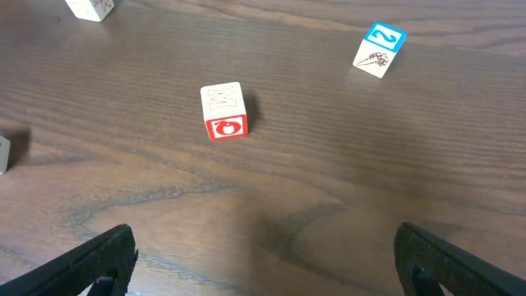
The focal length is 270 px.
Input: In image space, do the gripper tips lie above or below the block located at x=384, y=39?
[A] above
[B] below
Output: [B] below
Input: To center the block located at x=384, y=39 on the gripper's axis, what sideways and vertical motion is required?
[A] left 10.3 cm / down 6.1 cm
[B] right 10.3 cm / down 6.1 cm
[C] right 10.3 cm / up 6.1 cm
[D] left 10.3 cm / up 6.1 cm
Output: [C] right 10.3 cm / up 6.1 cm
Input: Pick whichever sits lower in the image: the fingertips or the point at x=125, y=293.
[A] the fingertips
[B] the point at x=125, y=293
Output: [B] the point at x=125, y=293
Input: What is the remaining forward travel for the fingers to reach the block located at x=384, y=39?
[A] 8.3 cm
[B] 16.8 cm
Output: [B] 16.8 cm
